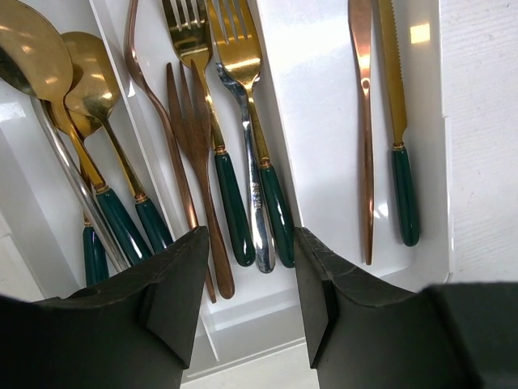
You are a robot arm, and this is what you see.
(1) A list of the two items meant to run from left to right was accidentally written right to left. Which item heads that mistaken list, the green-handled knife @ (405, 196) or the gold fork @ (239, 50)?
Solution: The green-handled knife
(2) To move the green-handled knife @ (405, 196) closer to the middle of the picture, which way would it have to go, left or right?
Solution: Left
